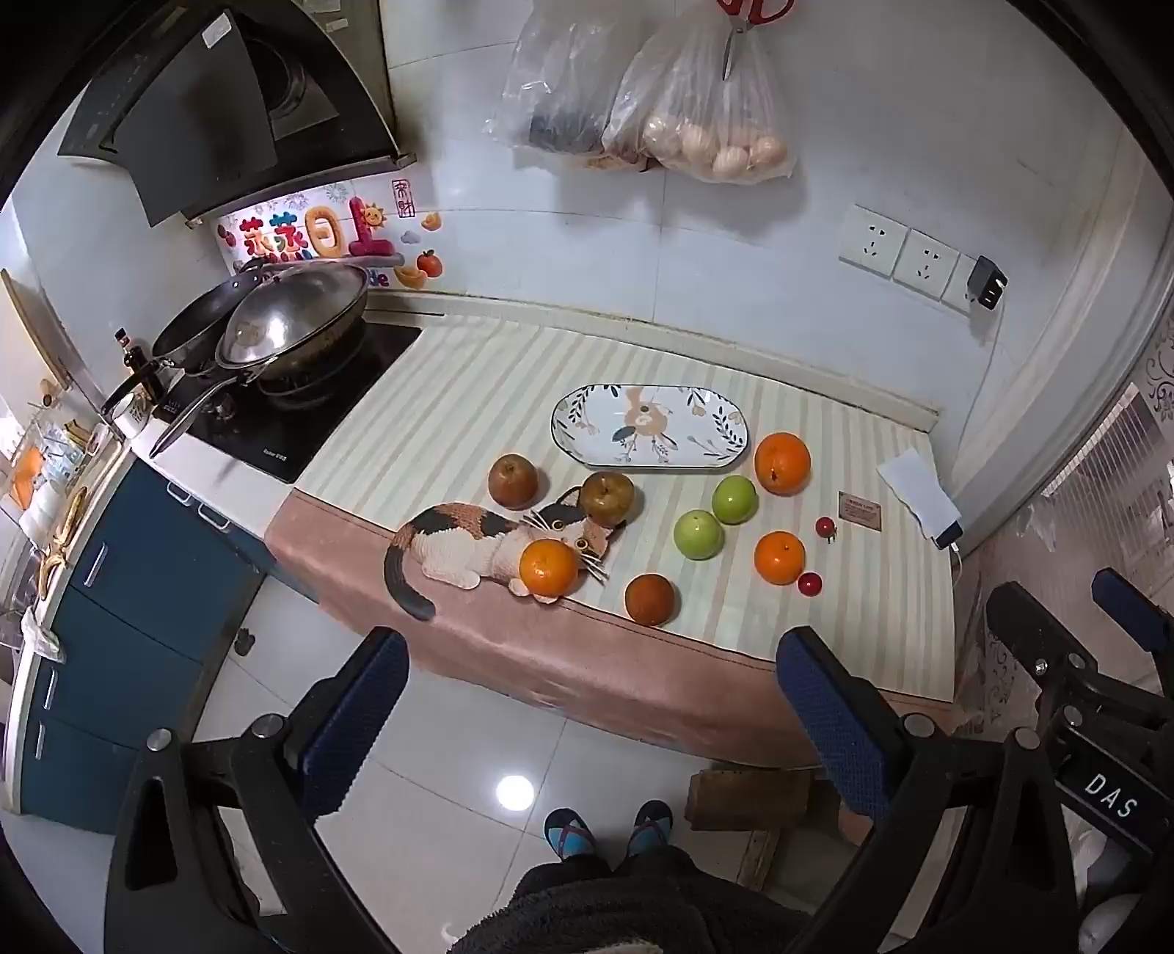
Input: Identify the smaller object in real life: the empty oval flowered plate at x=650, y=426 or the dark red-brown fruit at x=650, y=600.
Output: dark red-brown fruit
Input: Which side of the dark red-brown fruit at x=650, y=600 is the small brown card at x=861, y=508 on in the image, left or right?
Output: right
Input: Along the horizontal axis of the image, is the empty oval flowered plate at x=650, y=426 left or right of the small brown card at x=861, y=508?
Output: left
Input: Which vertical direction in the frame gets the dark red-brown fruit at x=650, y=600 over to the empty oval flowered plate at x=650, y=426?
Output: up
